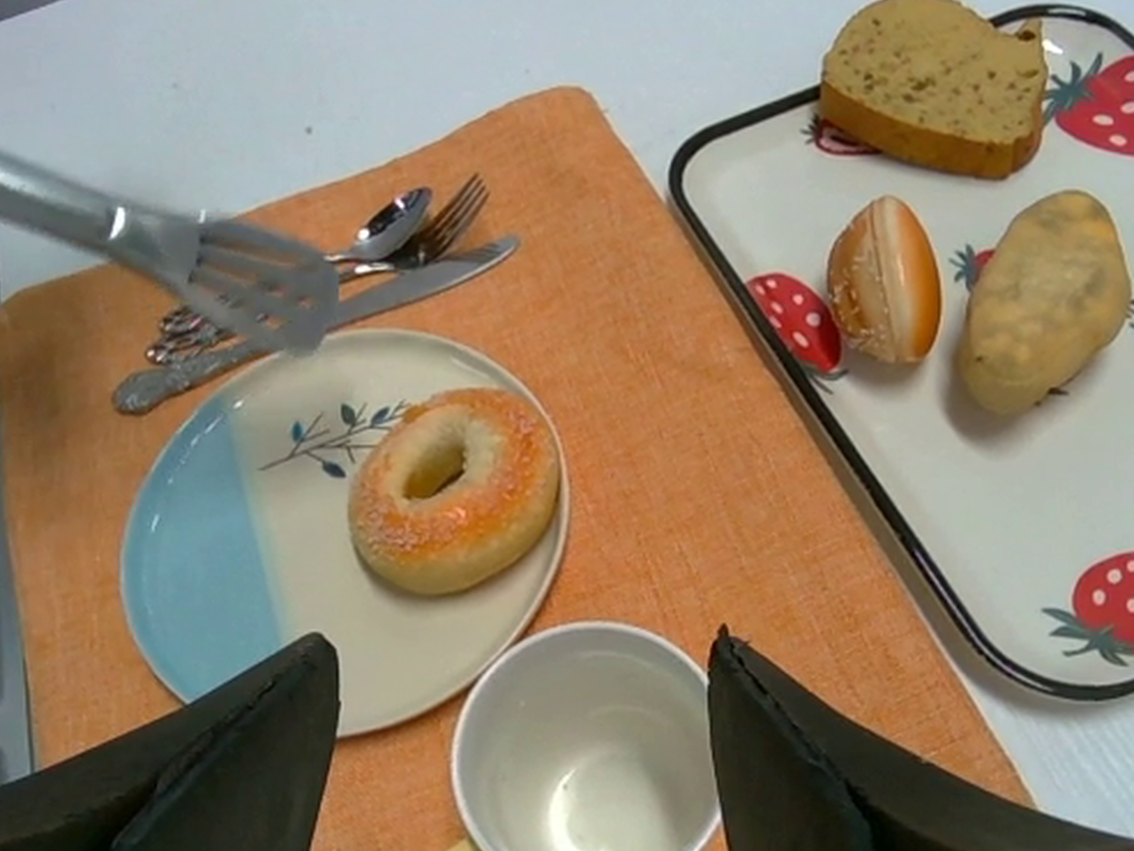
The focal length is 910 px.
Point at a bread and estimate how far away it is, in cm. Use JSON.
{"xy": [936, 88], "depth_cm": 46.4}
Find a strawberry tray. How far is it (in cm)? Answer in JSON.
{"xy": [1105, 533], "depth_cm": 37.1}
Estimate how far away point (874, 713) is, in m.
0.339
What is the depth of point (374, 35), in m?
0.598
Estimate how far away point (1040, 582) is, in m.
0.365
